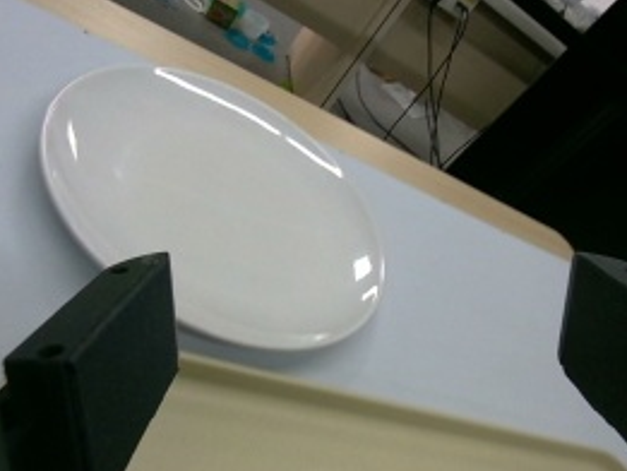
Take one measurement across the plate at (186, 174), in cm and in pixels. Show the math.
Physical size ≈ 19.6 cm
Edge pixels: (60, 94), (369, 319)
Size in pixels = √((369 − 60)² + (319 − 94)²) = 382 px
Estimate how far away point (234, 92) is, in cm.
35.0
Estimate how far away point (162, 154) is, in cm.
29.5
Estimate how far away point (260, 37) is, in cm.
200.8
